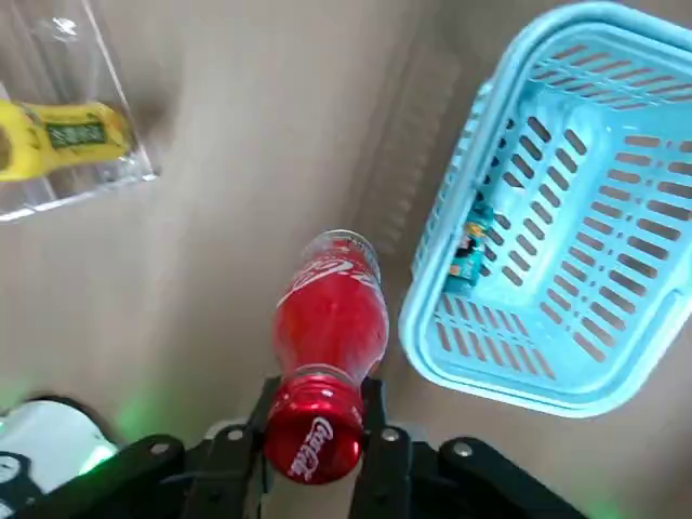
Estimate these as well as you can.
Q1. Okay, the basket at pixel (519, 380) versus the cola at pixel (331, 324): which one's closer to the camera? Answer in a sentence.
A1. Depth-wise, of the basket at pixel (519, 380) and the cola at pixel (331, 324), the nearer is the cola.

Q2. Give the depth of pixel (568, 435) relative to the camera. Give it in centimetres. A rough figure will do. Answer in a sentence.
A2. The camera sees pixel (568, 435) at a depth of 63 centimetres.

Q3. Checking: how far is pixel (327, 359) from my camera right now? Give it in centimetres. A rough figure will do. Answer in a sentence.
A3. From where the picture was taken, pixel (327, 359) is about 14 centimetres away.

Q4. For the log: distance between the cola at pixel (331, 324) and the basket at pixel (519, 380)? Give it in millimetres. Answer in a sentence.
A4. Going straight from the cola at pixel (331, 324) to the basket at pixel (519, 380) covers 318 millimetres.

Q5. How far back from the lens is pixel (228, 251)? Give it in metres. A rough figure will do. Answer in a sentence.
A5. From the viewpoint of this photo, pixel (228, 251) is 0.53 metres away.

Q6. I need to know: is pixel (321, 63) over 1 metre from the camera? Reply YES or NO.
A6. NO

